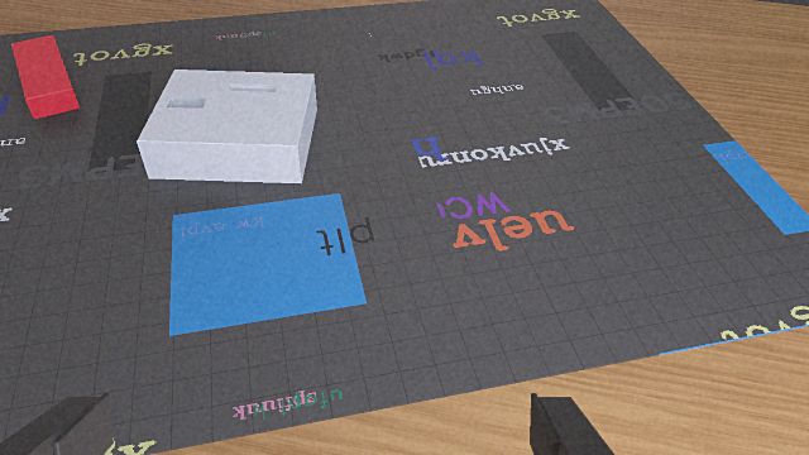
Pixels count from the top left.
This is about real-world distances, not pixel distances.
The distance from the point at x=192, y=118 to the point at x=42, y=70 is 13.3 centimeters.
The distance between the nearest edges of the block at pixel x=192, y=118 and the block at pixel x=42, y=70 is 6.4 centimeters.
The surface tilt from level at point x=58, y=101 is 90 degrees.
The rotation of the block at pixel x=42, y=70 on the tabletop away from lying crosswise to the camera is 61 degrees.
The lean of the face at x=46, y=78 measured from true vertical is 90 degrees.
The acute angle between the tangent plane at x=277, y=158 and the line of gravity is 0 degrees.
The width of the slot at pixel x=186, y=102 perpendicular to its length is 1.0 centimeters.
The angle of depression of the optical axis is 44 degrees.
